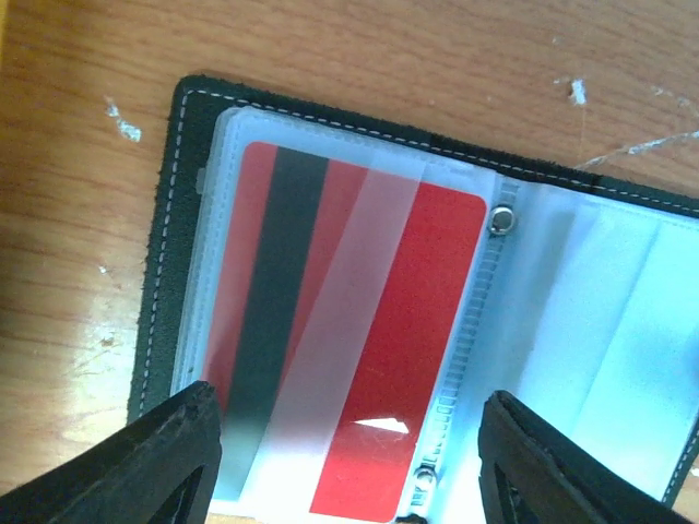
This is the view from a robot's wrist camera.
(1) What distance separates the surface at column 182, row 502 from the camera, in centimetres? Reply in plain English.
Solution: The range from the camera to the surface at column 182, row 502 is 8.0cm.
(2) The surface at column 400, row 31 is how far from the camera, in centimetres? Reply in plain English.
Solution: The distance between the lens and the surface at column 400, row 31 is 9.6cm.
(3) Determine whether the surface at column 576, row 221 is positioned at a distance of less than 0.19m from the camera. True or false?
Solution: True.
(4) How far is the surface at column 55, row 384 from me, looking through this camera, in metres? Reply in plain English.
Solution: The range from the camera to the surface at column 55, row 384 is 0.106m.
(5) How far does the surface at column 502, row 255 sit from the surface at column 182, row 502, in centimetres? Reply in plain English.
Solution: Between the surface at column 182, row 502 and the surface at column 502, row 255, the distance is 8.7cm.
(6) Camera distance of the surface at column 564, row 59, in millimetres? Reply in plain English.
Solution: Relative to the camera, the surface at column 564, row 59 sits at a depth of 101mm.
